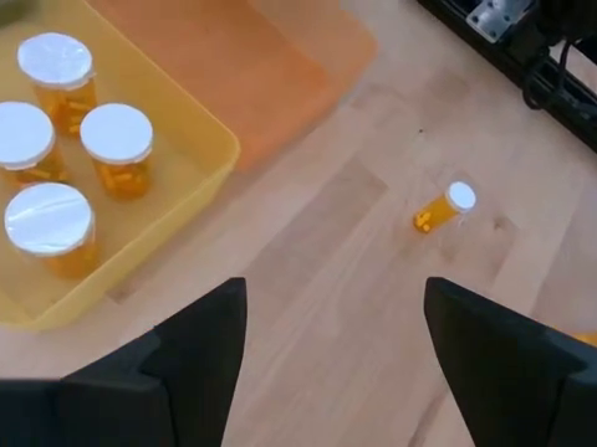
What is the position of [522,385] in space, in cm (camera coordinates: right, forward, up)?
(3.8, 6.6, -2.7)

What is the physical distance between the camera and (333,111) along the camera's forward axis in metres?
0.423

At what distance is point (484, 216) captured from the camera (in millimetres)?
426

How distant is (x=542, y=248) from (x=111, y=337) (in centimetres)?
42.7

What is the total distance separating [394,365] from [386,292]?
6.2 cm

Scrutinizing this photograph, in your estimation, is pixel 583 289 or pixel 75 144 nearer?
pixel 75 144

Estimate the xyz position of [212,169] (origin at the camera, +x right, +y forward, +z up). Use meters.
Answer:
(-0.072, 0.337, 0.045)

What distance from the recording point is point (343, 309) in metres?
0.337

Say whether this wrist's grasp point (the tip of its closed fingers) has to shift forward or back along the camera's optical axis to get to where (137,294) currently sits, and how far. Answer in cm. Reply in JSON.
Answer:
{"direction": "forward", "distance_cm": 18.6}

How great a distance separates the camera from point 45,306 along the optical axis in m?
0.273

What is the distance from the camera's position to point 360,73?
1.498ft

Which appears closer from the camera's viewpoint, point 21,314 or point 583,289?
point 21,314

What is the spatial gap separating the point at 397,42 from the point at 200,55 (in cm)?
24.7

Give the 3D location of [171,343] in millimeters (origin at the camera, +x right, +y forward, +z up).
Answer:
(-22, 69, -21)

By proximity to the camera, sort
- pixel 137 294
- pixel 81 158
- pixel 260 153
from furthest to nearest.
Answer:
1. pixel 260 153
2. pixel 81 158
3. pixel 137 294

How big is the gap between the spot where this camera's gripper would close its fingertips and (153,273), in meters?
0.230

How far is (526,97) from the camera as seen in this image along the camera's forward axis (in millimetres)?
527

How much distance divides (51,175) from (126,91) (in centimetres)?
10.6

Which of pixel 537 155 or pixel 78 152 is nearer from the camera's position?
pixel 78 152

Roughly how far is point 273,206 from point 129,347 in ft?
0.955

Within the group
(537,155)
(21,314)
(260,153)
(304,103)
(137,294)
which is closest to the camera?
(21,314)

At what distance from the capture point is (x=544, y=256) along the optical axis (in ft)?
1.406

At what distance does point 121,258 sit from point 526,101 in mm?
529

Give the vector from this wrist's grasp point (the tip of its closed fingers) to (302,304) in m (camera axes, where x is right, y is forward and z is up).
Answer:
(-0.007, 0.219, -0.046)

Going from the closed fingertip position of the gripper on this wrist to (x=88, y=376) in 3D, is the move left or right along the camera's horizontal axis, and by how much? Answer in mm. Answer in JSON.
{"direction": "left", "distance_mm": 41}

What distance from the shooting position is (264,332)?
31.1 centimetres

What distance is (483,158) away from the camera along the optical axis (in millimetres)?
462
